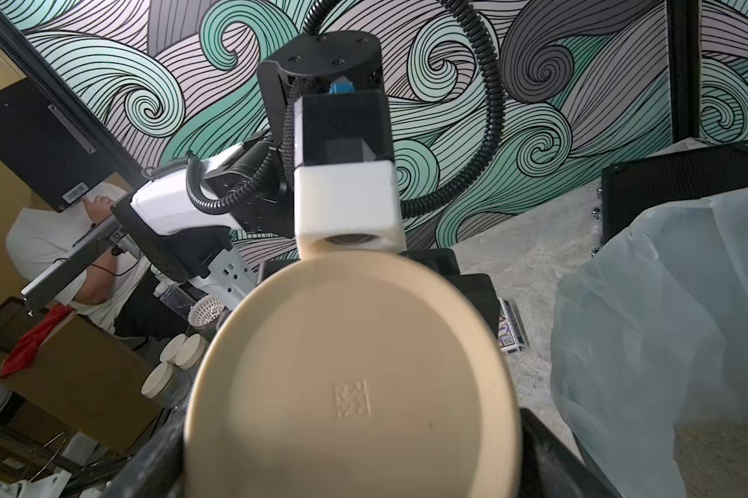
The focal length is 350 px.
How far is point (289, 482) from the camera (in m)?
0.07
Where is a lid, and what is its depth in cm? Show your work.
Pixel: (351, 426)
Edge pixels: (192, 397), (514, 397)
Size in pixels = 514 - 192 = 322 px
Actual size ~ 7.4 cm
Depth = focal length * actual size / size in pixels = 350 * 7.4 / 322 = 8.0 cm
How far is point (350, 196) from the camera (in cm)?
10.0
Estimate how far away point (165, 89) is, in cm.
65.8
